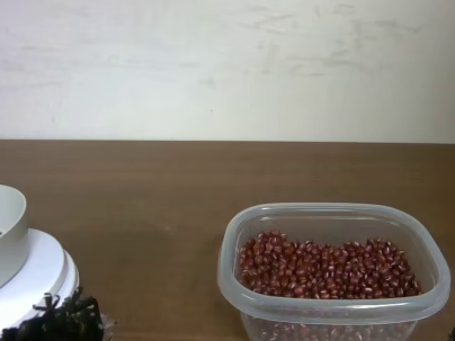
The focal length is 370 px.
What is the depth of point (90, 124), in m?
0.608
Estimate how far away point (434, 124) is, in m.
0.626
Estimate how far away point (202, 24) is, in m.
0.538
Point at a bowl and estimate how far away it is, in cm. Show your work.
Position in the image: (303, 326)
Edge pixels: (217, 279), (449, 279)
Size in the image = 449 − 217 = 232 px
True size ≈ 15.6 cm
Distance = focal length × true size / size in the image = 370 × 15.6 / 232 = 24.9 cm
